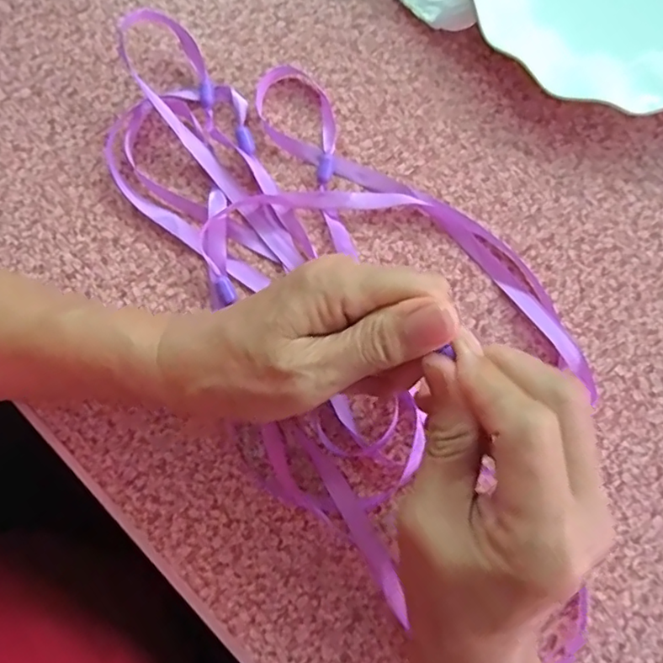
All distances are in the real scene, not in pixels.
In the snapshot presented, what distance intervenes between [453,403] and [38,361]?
18.0 centimetres

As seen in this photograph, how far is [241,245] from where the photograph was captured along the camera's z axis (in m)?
0.318

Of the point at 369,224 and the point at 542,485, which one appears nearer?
the point at 542,485

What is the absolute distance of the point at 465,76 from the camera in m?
0.323

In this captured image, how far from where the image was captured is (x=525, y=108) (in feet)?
1.045

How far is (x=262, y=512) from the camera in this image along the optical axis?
11.82 inches

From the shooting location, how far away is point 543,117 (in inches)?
12.52

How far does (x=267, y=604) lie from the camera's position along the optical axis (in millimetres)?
295

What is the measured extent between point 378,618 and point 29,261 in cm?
26.4

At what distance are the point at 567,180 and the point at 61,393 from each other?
29.0 centimetres

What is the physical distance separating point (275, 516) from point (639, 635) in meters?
0.188

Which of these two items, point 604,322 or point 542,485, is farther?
point 604,322

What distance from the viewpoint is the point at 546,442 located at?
186 millimetres

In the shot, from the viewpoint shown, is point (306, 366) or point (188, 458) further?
point (188, 458)

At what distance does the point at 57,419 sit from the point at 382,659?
0.203 m

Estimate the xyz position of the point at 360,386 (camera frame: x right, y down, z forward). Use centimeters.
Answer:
(1.3, 2.4, 25.6)

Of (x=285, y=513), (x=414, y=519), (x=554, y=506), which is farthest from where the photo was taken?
(x=285, y=513)

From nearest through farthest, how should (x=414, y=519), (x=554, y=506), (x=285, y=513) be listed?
(x=554, y=506) < (x=414, y=519) < (x=285, y=513)

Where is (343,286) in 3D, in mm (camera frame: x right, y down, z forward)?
(5, -18, 220)

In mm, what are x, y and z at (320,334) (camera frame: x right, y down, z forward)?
(-4, 0, 225)

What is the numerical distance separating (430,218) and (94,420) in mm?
210

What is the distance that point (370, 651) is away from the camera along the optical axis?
0.954 feet

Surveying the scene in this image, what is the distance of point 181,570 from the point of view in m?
0.298
